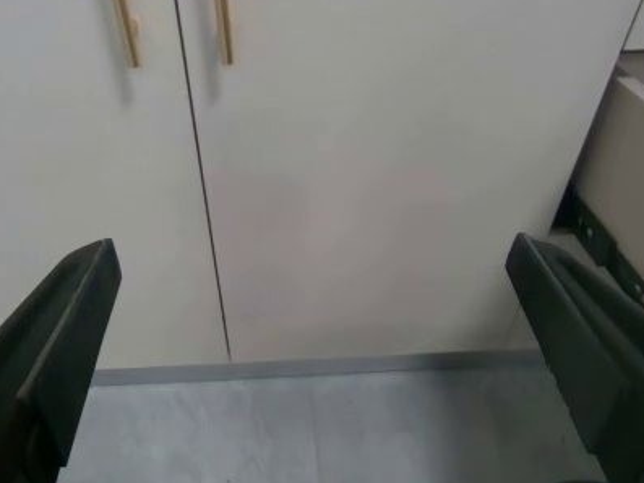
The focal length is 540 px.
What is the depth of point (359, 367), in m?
0.865
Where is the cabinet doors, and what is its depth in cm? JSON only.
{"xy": [377, 158], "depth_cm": 56.0}
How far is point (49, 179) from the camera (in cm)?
54.3
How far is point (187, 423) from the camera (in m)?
0.812
